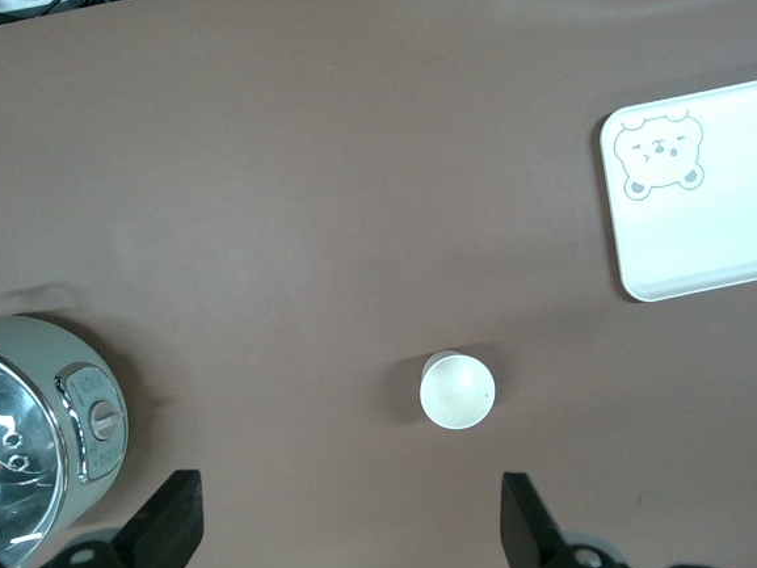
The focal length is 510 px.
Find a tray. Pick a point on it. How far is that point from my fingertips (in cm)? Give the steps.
Where the fingertips would meet: pixel (351, 499), depth ≈ 16.4 cm
Tray: pixel (707, 196), depth ≈ 58.1 cm
Forward = object depth − fingertip depth = 58.1 − 16.4 = 41.7 cm
Right of the fingertips ≈ 38.4 cm
Down from the fingertips ≈ -19.1 cm
Total distance = √(forward² + right² + down²) = √(41.7² + 38.4² + (-19.1)²) = 59.8 cm
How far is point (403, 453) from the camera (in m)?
0.612
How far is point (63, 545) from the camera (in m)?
0.620
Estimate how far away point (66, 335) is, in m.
0.550
